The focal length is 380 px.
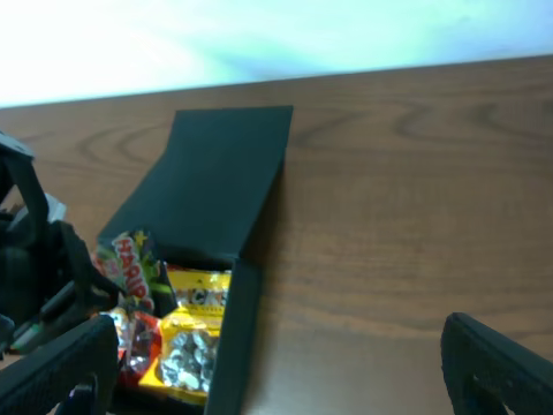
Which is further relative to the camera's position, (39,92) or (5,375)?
(39,92)

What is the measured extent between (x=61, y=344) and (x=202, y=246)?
0.35 m

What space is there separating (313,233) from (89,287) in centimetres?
26.3

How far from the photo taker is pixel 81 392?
3.33 inches

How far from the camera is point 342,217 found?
464mm

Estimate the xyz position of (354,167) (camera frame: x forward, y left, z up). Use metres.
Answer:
(0.482, -0.100, 0.051)

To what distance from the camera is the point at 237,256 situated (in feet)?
1.31

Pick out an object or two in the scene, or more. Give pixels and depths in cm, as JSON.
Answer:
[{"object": "plain pale wall", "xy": [256, 40], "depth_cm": 52.3}]

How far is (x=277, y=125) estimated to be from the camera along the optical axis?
54.0 centimetres

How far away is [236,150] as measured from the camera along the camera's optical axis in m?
0.54

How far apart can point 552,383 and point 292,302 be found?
398mm

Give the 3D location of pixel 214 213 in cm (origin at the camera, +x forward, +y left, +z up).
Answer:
(45.6, 7.5, -0.8)

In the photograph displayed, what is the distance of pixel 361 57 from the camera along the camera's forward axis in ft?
1.70

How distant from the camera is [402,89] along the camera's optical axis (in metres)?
0.50

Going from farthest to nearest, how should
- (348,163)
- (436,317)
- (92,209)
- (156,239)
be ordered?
(92,209) → (348,163) → (156,239) → (436,317)

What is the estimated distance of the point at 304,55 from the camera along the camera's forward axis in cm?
53.2

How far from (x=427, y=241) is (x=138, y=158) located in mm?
452

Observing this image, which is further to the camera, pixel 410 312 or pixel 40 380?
pixel 410 312
